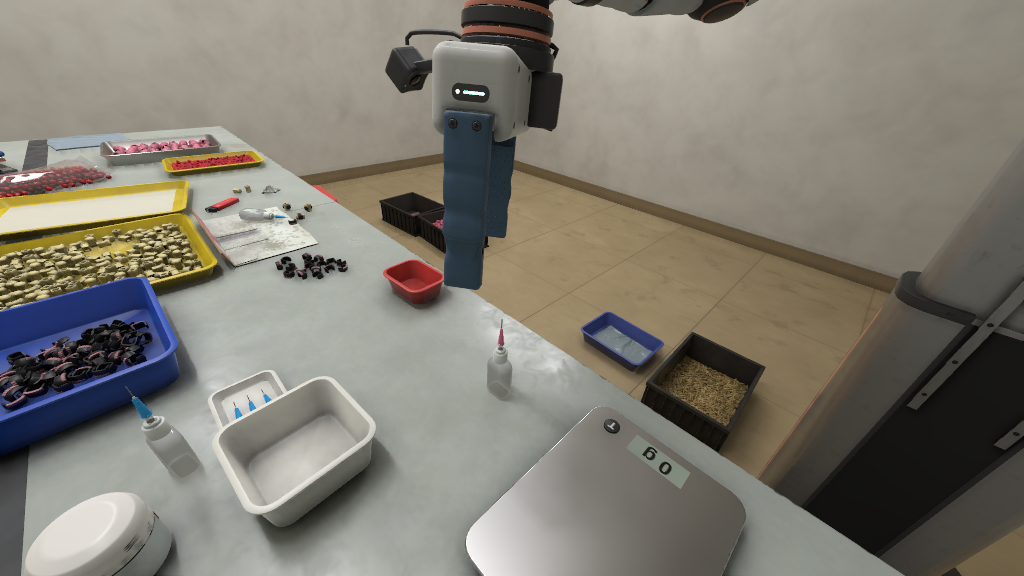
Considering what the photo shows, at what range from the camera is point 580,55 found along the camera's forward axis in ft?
10.050

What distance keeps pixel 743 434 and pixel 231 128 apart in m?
3.616

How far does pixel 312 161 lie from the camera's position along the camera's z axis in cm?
318.7

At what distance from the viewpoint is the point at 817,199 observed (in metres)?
2.309

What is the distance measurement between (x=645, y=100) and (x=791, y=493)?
9.318ft

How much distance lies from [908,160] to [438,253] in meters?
2.648

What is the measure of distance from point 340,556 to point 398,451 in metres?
0.101

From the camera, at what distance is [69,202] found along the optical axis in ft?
2.895

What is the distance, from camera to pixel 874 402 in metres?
0.552

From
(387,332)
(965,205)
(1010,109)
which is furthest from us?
(965,205)

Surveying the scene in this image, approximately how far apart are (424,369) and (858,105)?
2.778m

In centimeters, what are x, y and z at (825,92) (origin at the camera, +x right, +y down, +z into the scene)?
(178.7, -111.4, 211.5)

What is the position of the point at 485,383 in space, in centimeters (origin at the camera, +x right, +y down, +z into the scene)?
(-3.4, 12.4, 48.3)

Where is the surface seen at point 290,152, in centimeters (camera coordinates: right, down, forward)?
(-181.6, -111.1, 304.3)

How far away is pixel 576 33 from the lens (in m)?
3.021

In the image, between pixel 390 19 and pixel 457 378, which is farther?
pixel 390 19

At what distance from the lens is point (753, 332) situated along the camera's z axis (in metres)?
1.831

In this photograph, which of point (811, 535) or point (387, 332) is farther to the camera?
point (387, 332)

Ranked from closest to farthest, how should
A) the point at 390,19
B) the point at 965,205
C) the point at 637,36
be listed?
the point at 965,205 < the point at 637,36 < the point at 390,19

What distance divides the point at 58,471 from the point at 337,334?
28.3 centimetres

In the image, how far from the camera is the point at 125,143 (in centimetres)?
125.5

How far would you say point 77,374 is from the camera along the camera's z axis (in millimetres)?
450

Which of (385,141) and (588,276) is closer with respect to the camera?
(588,276)
